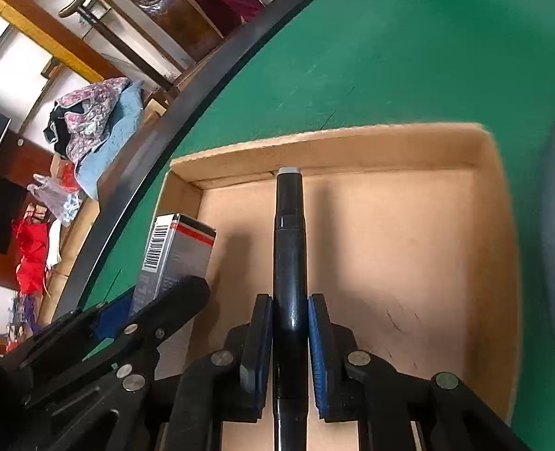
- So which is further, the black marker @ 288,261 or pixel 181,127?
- pixel 181,127
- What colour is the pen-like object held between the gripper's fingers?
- Black, with a grey end
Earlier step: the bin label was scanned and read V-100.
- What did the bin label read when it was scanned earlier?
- V-100
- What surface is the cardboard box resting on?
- The box is resting on a green tabletop with a dark edge.
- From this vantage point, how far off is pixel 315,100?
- 19.6 centimetres
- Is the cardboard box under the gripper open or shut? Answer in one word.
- Open
